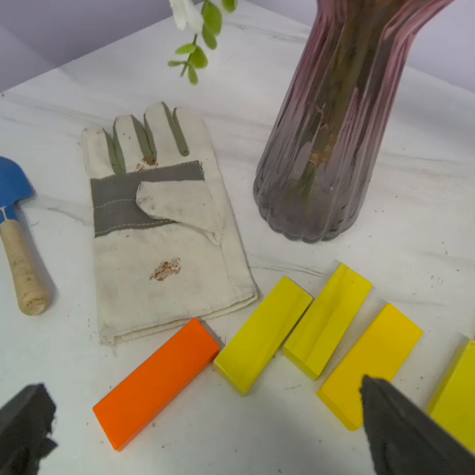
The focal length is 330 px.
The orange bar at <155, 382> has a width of 3.1 centimeters.
